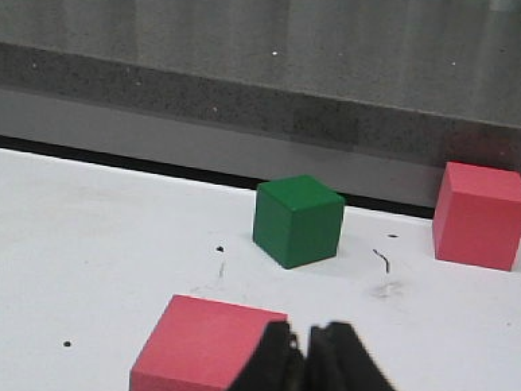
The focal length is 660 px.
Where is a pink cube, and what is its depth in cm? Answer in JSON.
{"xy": [483, 202], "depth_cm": 49.3}
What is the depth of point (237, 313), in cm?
32.2
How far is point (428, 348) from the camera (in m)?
0.418
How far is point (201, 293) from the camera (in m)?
0.438
